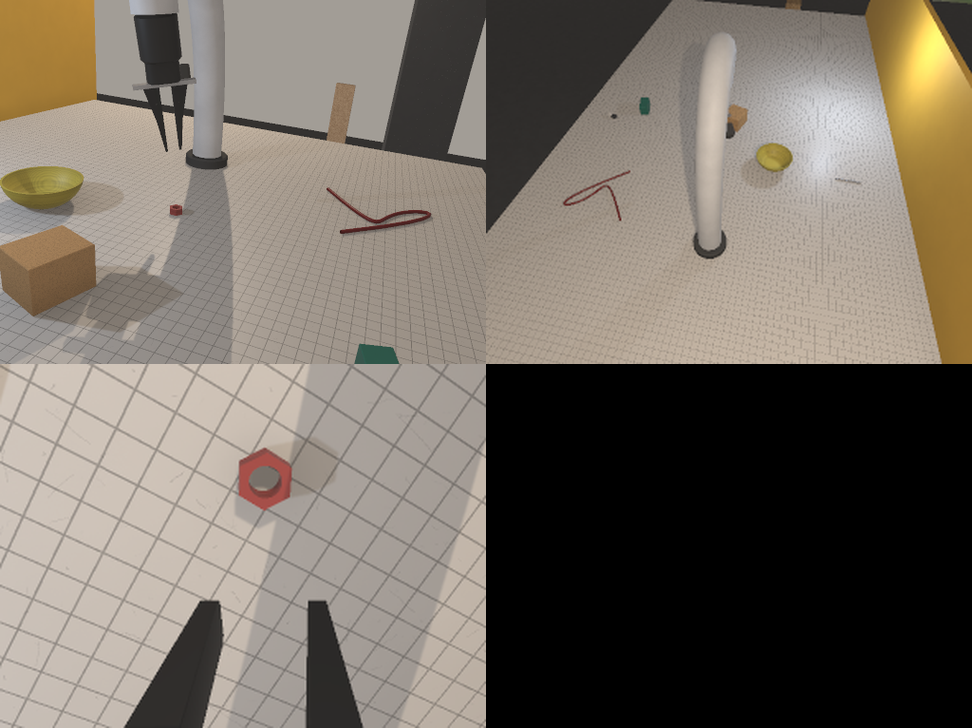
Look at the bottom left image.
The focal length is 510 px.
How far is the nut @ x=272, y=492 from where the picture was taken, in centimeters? Approximately 19.5 cm
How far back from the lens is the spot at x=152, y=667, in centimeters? Approximately 23.0 cm
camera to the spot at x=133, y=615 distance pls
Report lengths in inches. Approximately 8.6 in
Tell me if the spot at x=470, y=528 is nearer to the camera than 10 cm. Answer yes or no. No
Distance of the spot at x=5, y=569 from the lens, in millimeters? Approximately 209 mm
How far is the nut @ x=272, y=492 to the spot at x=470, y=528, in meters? Approximately 0.089 m
